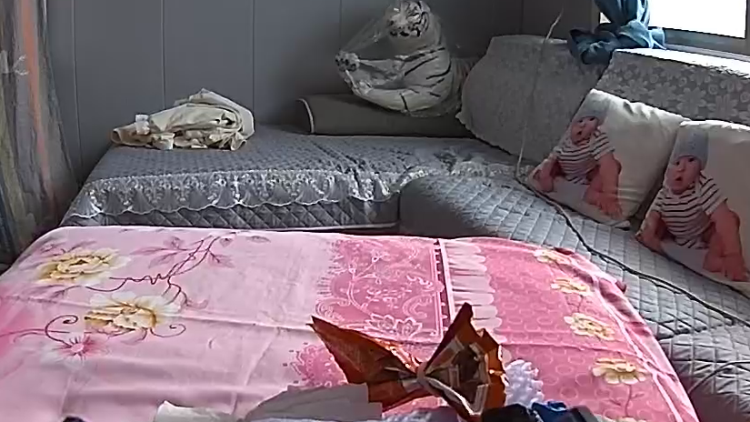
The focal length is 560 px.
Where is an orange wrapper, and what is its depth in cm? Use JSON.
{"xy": [463, 373], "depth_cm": 36.9}
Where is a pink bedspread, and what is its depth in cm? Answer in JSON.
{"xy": [105, 324], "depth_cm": 50.4}
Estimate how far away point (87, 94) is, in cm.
222.3
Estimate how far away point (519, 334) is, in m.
0.49
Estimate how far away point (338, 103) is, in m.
2.27
